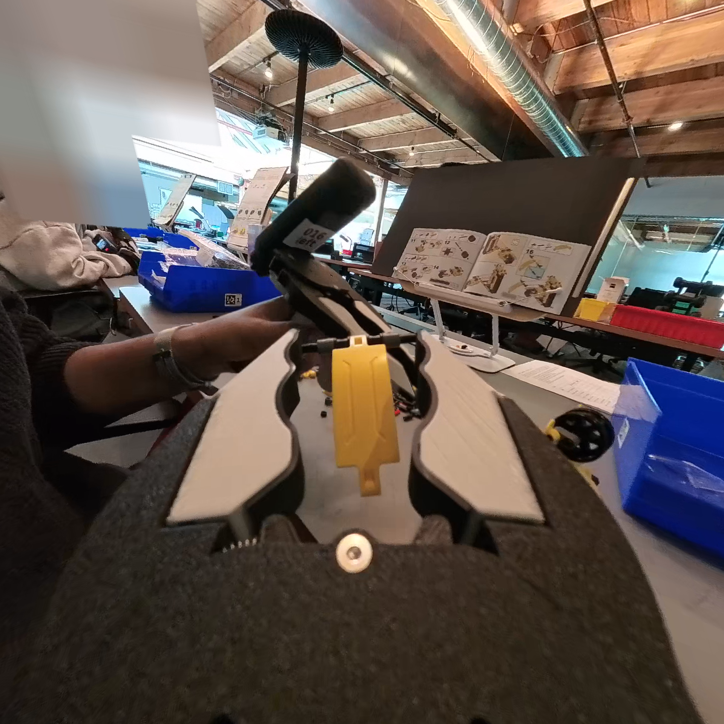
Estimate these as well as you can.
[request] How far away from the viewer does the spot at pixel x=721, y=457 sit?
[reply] 42 centimeters
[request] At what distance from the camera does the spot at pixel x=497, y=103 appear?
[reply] 377 centimeters
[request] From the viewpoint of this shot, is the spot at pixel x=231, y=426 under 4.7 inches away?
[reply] Yes
